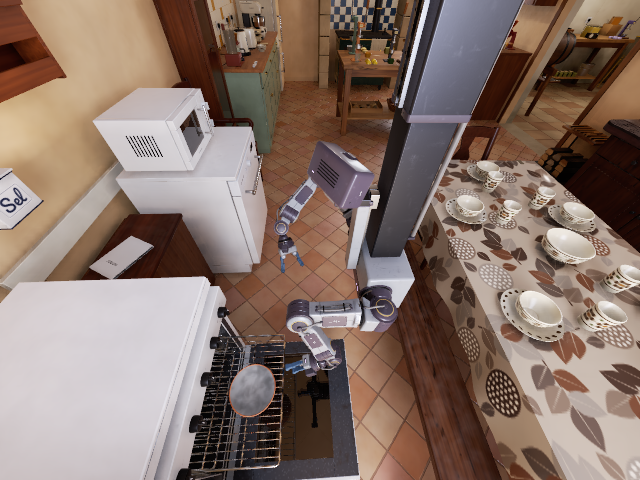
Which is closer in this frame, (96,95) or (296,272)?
(96,95)

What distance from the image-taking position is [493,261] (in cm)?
97.7

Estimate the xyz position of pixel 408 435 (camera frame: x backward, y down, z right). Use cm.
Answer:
(-121.1, 99.0, 44.8)

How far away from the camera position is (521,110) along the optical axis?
13.795ft

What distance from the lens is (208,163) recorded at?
129.7 cm

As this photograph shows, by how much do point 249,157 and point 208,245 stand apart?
2.090ft

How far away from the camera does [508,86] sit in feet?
11.580

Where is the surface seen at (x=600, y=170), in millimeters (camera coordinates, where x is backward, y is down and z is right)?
(-1981, -576, 2326)

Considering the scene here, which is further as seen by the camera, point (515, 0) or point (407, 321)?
point (407, 321)

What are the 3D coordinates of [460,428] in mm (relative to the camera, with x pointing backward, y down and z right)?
(-876, 691, 515)

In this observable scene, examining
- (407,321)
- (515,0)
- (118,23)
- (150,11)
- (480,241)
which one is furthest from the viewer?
(150,11)

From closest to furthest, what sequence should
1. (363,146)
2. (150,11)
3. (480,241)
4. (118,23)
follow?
(480,241) → (118,23) → (150,11) → (363,146)

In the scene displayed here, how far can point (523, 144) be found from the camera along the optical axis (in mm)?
3349

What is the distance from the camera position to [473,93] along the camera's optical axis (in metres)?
0.449

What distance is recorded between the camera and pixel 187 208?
1349 mm

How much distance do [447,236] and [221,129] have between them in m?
1.500

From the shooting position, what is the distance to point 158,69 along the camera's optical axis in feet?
5.580

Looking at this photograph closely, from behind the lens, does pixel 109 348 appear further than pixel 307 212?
No

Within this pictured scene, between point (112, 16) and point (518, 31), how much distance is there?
190.73 inches

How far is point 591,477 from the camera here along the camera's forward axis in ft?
1.832

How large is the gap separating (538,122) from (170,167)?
5.280 m

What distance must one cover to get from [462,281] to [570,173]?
289.1cm

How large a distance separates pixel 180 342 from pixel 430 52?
855 mm
